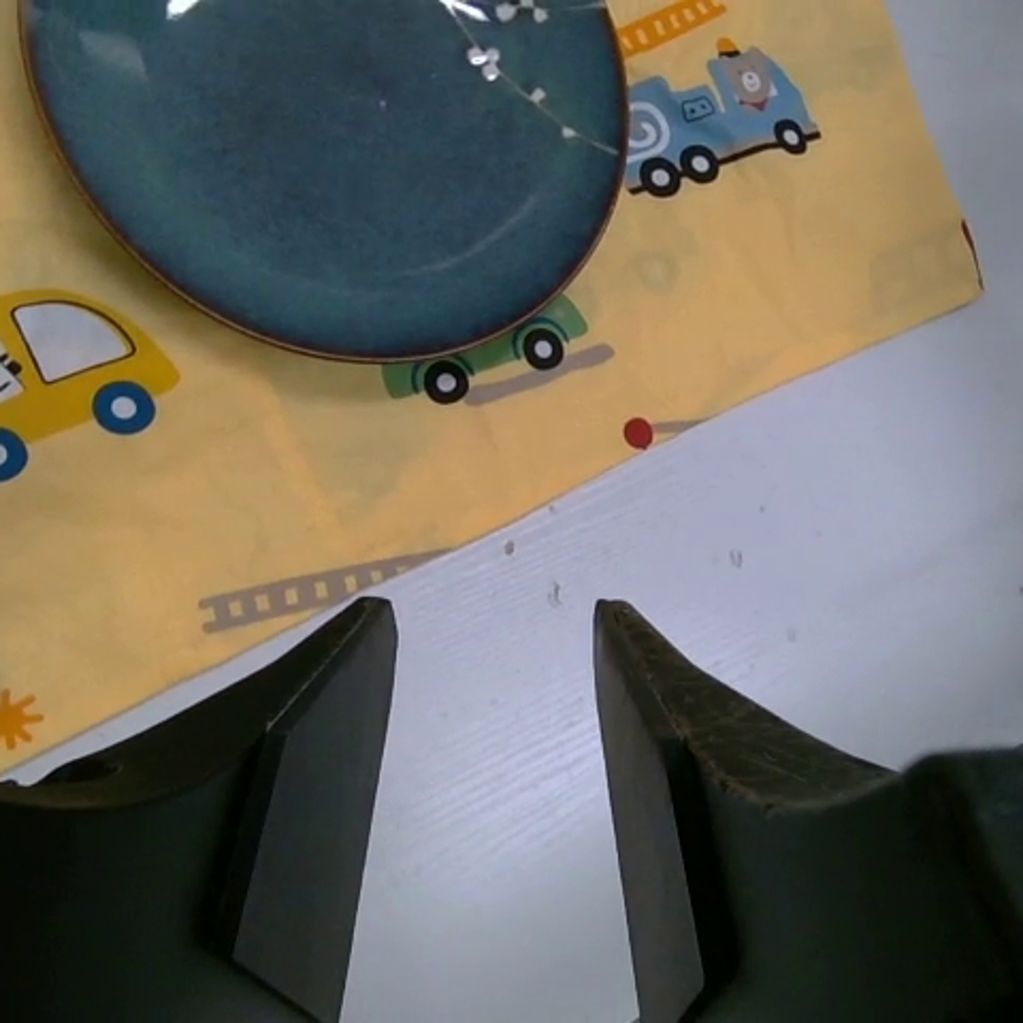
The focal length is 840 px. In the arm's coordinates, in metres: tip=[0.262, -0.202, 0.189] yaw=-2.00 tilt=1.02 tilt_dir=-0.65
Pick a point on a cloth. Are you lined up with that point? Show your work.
Cloth: pixel (73, 538)
Spot straight below the gripper: (350, 606)
Gap right in the image: about -0.094 m
Gap up in the image: about 0.023 m
Image right, in the arm's axes = (cos(yaw), sin(yaw)) = (cos(-2.00), sin(-2.00)) = (-0.416, -0.909)
Image up, in the arm's axes = (-sin(yaw), cos(yaw)) = (0.909, -0.416)
Move = gap right * image right + gap up * image up = -0.094 * (-0.416, -0.909) + 0.023 * (0.909, -0.416) = (0.060, 0.076) m
New position = tip + move = (0.262, -0.202) + (0.060, 0.076) = (0.322, -0.126) m
Length of the move = sqrt(0.060^2 + 0.076^2) = 0.097 m
Lined up (within 0.02 m)? 0.097 >= 0.02, so no
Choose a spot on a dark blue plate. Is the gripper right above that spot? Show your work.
Dark blue plate: pixel (367, 180)
Spot straight below the gripper: (350, 606)
Gap right in the image: about 0.002 m
Gap up in the image: about 0.161 m
Image right, in the arm's axes = (cos(yaw), sin(yaw)) = (cos(-2.00), sin(-2.00)) = (-0.416, -0.909)
Image up, in the arm's axes = (-sin(yaw), cos(yaw)) = (0.909, -0.416)
Move = gap right * image right + gap up * image up = 0.002 * (-0.416, -0.909) + 0.161 * (0.909, -0.416) = (0.146, -0.069) m
New position = tip + move = (0.262, -0.202) + (0.146, -0.069) = (0.408, -0.271) m
Length of the move = sqrt(0.146^2 + (-0.069)^2) = 0.161 m
Lined up (within 0.02 m)? 0.161 >= 0.02, so no
